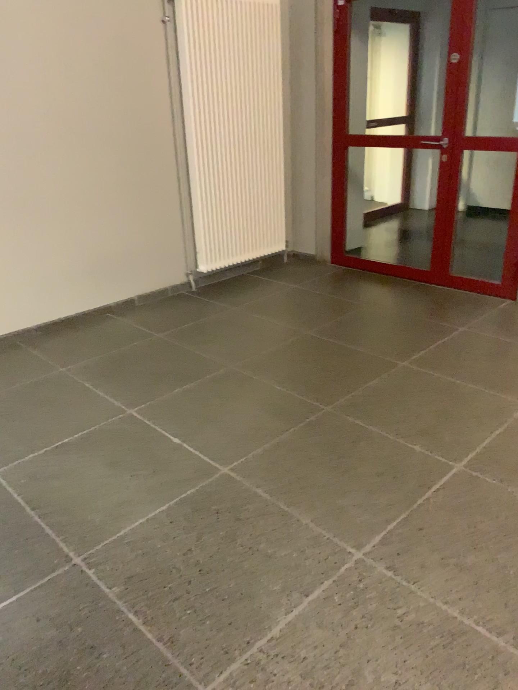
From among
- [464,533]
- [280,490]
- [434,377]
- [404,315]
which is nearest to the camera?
[464,533]

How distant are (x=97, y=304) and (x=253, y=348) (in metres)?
1.35

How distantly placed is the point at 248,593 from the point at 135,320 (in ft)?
8.41

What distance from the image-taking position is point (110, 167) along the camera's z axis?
3.97 meters

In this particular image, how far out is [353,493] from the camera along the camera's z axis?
87.7 inches

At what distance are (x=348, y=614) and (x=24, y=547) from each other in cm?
114

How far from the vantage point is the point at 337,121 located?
4.68 metres

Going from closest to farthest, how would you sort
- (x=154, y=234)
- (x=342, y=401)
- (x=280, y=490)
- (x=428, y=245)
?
(x=280, y=490) < (x=342, y=401) < (x=154, y=234) < (x=428, y=245)

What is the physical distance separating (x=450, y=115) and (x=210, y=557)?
3.43m

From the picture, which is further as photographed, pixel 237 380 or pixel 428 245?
pixel 428 245

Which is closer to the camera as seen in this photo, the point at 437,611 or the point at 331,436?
the point at 437,611

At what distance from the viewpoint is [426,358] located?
3.29 metres

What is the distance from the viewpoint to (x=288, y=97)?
4734 millimetres

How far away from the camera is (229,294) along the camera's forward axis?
4.51m

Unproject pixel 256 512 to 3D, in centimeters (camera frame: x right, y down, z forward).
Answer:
(-1, 66, 215)

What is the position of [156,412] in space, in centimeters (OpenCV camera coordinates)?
(-51, 37, 286)

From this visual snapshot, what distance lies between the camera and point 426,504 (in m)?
2.14

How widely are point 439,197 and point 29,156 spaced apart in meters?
2.80

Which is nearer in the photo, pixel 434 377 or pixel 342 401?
pixel 342 401

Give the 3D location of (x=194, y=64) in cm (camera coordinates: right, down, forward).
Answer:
(-46, -196, 412)

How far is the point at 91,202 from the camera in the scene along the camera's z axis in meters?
3.94

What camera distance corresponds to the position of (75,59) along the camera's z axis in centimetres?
360

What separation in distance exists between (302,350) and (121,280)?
1.60 m
